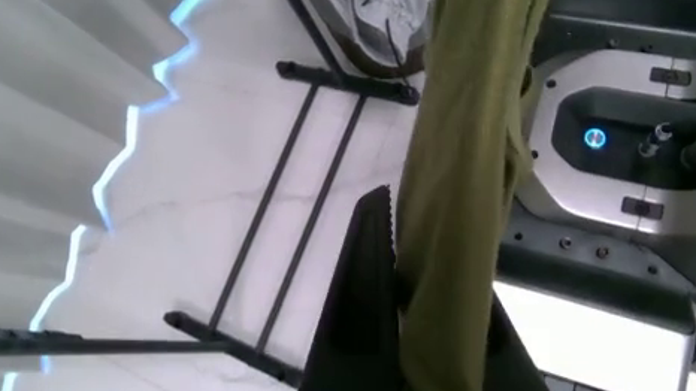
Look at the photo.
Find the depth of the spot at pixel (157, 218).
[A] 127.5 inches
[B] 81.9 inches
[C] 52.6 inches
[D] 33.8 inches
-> [C] 52.6 inches
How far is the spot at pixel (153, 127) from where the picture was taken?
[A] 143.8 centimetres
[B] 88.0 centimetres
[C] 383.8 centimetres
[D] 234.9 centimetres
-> [A] 143.8 centimetres
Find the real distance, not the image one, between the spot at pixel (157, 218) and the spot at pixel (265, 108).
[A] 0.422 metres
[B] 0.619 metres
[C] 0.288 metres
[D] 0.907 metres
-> [A] 0.422 metres
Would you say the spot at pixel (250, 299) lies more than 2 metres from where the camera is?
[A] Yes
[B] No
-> [B] No
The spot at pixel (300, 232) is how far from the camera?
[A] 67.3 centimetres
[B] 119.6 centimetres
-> [B] 119.6 centimetres
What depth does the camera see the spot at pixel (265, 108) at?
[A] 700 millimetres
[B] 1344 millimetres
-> [B] 1344 millimetres
